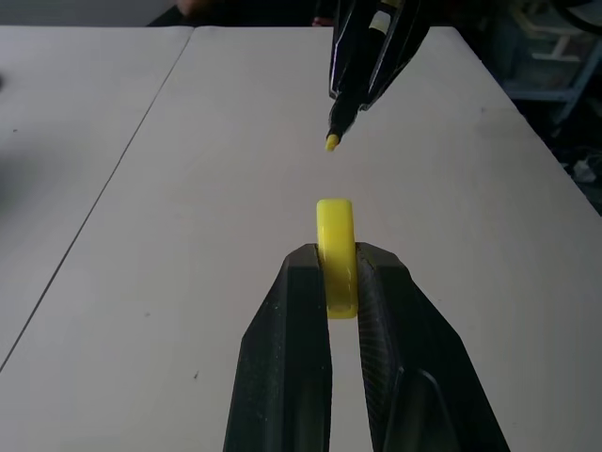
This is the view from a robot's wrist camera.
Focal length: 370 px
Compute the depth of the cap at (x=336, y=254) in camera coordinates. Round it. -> 9 centimetres
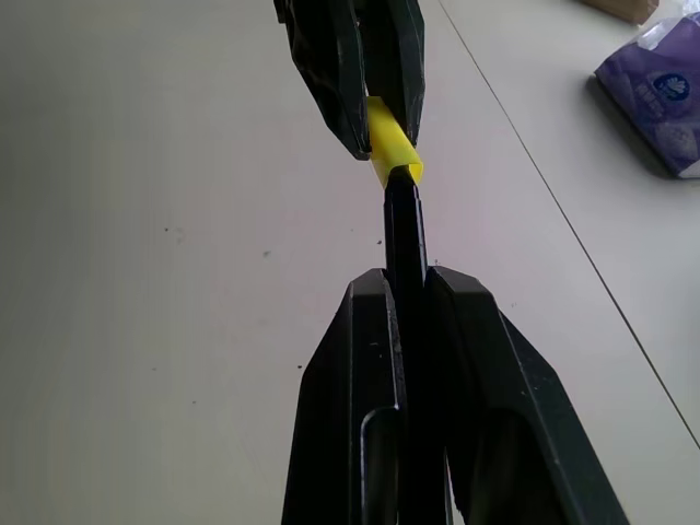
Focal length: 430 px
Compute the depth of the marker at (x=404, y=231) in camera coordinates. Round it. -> 10 centimetres
